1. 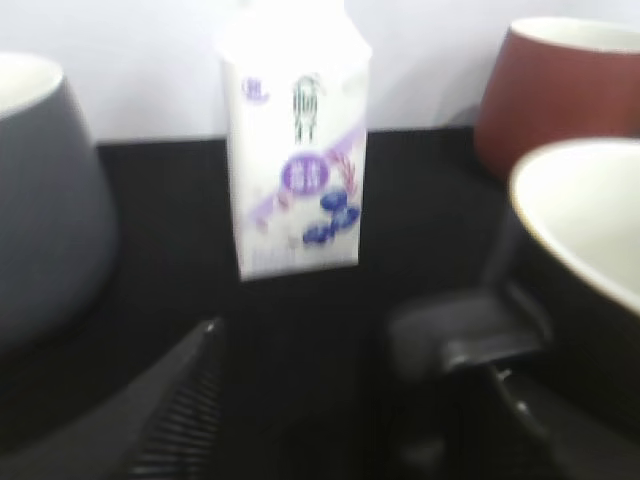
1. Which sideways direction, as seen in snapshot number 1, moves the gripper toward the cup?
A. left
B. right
A. left
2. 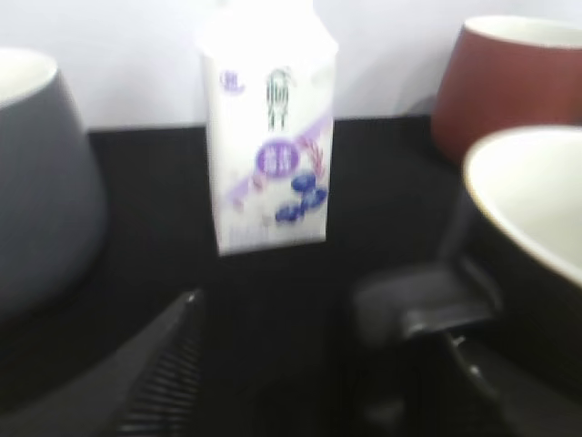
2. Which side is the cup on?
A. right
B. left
B. left
